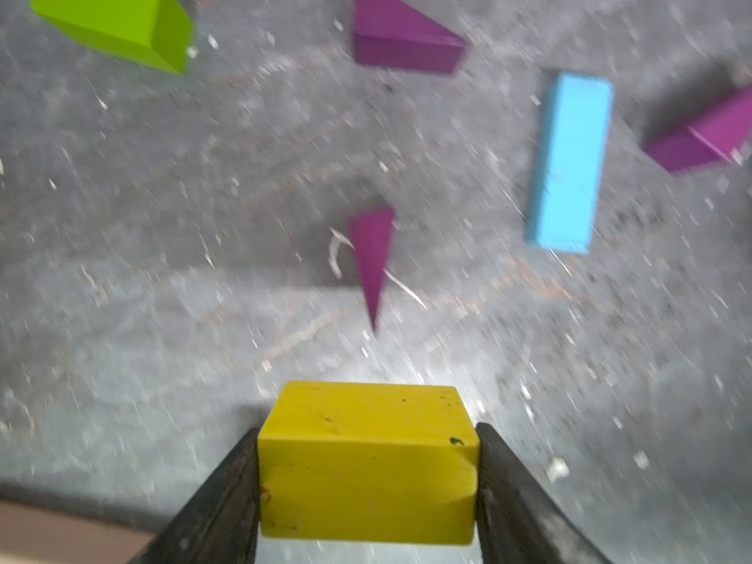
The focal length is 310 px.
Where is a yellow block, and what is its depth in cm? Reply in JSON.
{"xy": [368, 453], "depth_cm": 7.6}
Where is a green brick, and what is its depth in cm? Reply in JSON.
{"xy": [140, 30], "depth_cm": 15.3}
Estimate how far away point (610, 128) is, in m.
0.18
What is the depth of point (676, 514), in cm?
19.6
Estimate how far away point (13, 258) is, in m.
0.19
